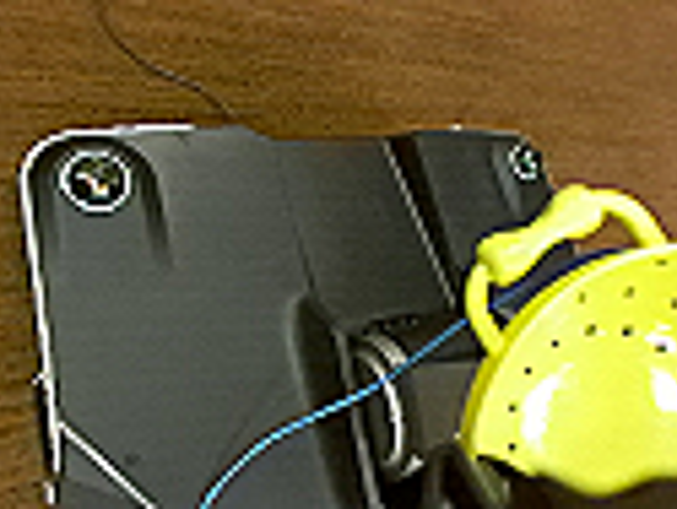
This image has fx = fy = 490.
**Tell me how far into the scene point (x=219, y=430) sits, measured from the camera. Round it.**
42 cm.

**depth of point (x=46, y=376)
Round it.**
39 cm.

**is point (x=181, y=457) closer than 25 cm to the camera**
No.

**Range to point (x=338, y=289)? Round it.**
53 cm.

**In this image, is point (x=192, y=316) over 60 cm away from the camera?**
No.

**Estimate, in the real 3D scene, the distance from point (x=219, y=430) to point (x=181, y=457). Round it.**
3 cm.

